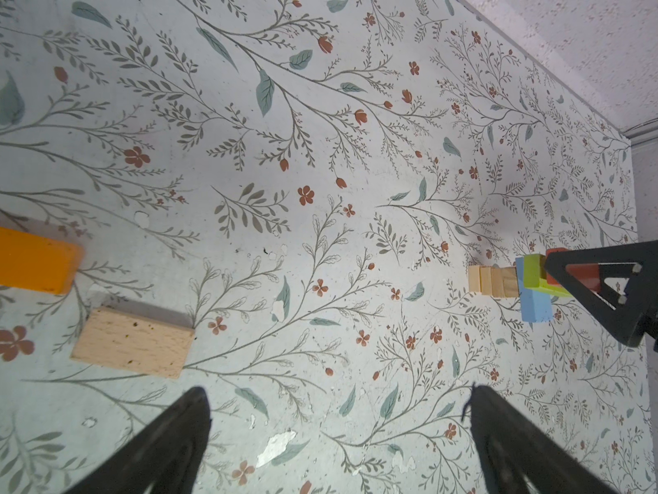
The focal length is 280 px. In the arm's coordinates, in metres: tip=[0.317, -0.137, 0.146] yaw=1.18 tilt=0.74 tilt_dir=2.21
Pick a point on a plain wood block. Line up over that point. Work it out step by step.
Plain wood block: at (126, 342)
Where the gripper would land: (264, 338)
Offset right in the picture ≈ -0.087 m
Offset up in the picture ≈ 0.006 m
Picture right, in the arm's axes = (cos(yaw), sin(yaw)) = (cos(1.18), sin(1.18)) = (0.381, 0.925)
Picture up, in the arm's axes = (-sin(yaw), cos(yaw)) = (-0.925, 0.381)
Move = offset right * picture right + offset up * picture up = -0.087 * (0.381, 0.925) + 0.006 * (-0.925, 0.381) = (-0.039, -0.078) m
New position = tip + move = (0.317, -0.137) + (-0.039, -0.078) = (0.278, -0.215) m
Distance to move = sqrt((-0.039)^2 + (-0.078)^2) = 0.087 m
Already lined up (within 0.02 m)? 0.087 >= 0.02, so no
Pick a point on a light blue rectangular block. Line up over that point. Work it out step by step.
Light blue rectangular block: at (535, 301)
Where the gripper would land: (264, 338)
Offset right in the picture ≈ 0.244 m
Offset up in the picture ≈ 0.026 m
Picture right, in the arm's axes = (cos(yaw), sin(yaw)) = (cos(1.18), sin(1.18)) = (0.381, 0.925)
Picture up, in the arm's axes = (-sin(yaw), cos(yaw)) = (-0.925, 0.381)
Move = offset right * picture right + offset up * picture up = 0.244 * (0.381, 0.925) + 0.026 * (-0.925, 0.381) = (0.069, 0.236) m
New position = tip + move = (0.317, -0.137) + (0.069, 0.236) = (0.386, 0.099) m
Distance to move = sqrt(0.069^2 + 0.236^2) = 0.246 m
Already lined up (within 0.02 m)? 0.246 >= 0.02, so no
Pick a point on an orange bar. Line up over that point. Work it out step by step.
Orange bar: at (19, 259)
Where the gripper would land: (264, 338)
Offset right in the picture ≈ -0.141 m
Offset up in the picture ≈ 0.052 m
Picture right, in the arm's axes = (cos(yaw), sin(yaw)) = (cos(1.18), sin(1.18)) = (0.381, 0.925)
Picture up, in the arm's axes = (-sin(yaw), cos(yaw)) = (-0.925, 0.381)
Move = offset right * picture right + offset up * picture up = -0.141 * (0.381, 0.925) + 0.052 * (-0.925, 0.381) = (-0.102, -0.111) m
New position = tip + move = (0.317, -0.137) + (-0.102, -0.111) = (0.215, -0.248) m
Distance to move = sqrt((-0.102)^2 + (-0.111)^2) = 0.151 m
Already lined up (within 0.02 m)? 0.151 >= 0.02, so no
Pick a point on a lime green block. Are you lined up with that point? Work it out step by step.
Lime green block: at (535, 276)
Where the gripper would land: (264, 338)
Offset right in the picture ≈ 0.226 m
Offset up in the picture ≈ 0.047 m
Picture right, in the arm's axes = (cos(yaw), sin(yaw)) = (cos(1.18), sin(1.18)) = (0.381, 0.925)
Picture up, in the arm's axes = (-sin(yaw), cos(yaw)) = (-0.925, 0.381)
Move = offset right * picture right + offset up * picture up = 0.226 * (0.381, 0.925) + 0.047 * (-0.925, 0.381) = (0.043, 0.227) m
New position = tip + move = (0.317, -0.137) + (0.043, 0.227) = (0.360, 0.090) m
Distance to move = sqrt(0.043^2 + 0.227^2) = 0.231 m
Lined up (within 0.02 m)? 0.231 >= 0.02, so no
